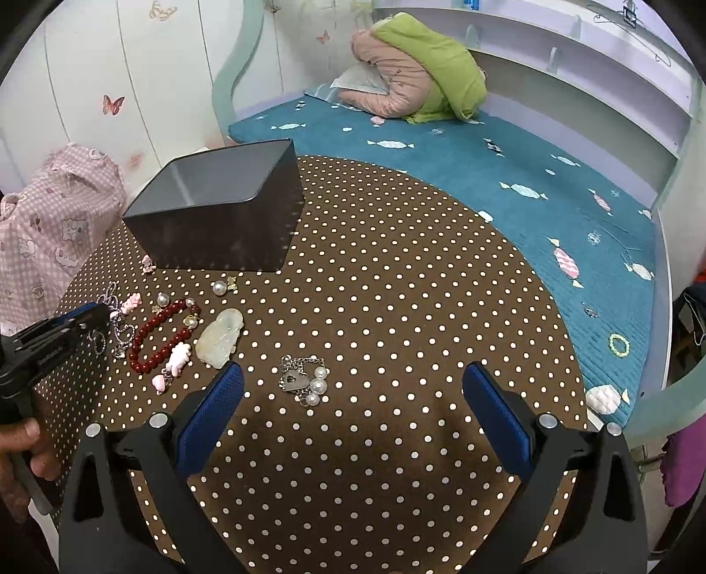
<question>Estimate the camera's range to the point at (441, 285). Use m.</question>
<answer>0.189 m</answer>
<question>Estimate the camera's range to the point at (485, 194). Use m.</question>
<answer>0.702 m</answer>
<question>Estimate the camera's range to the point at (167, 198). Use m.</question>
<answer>0.168 m</answer>
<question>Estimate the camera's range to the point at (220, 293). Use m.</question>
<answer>0.192 m</answer>
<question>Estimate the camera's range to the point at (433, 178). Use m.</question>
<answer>0.751 m</answer>
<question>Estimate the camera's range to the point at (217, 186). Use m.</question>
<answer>0.166 m</answer>
